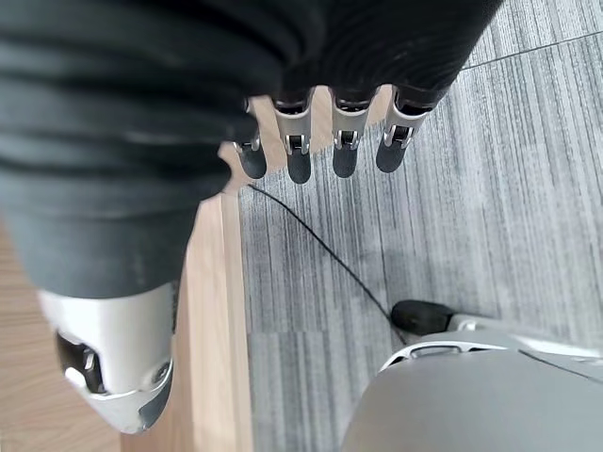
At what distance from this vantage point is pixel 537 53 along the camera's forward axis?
0.535 metres

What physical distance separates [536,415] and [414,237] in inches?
21.18

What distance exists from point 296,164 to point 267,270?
20.74 inches

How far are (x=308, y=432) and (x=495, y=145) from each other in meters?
0.683

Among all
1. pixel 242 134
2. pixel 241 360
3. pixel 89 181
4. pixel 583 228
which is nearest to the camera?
pixel 89 181

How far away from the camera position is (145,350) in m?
0.075

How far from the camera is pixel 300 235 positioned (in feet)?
2.216

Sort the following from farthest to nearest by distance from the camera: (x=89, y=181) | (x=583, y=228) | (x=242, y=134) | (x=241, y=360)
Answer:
(x=241, y=360)
(x=583, y=228)
(x=242, y=134)
(x=89, y=181)

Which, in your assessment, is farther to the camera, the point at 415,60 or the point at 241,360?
the point at 241,360

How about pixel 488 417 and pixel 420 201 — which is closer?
pixel 488 417

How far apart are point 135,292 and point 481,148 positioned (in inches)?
25.93

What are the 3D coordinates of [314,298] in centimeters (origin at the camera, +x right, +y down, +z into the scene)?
(6.0, 12.7, 65.6)

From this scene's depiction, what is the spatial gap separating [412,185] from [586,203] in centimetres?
27.5

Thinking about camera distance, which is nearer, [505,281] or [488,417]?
[488,417]

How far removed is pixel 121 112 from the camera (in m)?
0.044

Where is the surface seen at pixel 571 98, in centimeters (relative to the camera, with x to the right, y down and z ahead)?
(49.5, -24.9, 51.3)

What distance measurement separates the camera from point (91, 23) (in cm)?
3.7

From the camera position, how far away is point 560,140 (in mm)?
516

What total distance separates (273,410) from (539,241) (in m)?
0.621

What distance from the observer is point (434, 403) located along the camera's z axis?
0.308 ft

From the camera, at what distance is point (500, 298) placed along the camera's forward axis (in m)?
0.532

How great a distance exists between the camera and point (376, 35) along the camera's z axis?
0.187 ft

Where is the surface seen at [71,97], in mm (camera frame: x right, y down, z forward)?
(-29, -20, 41)
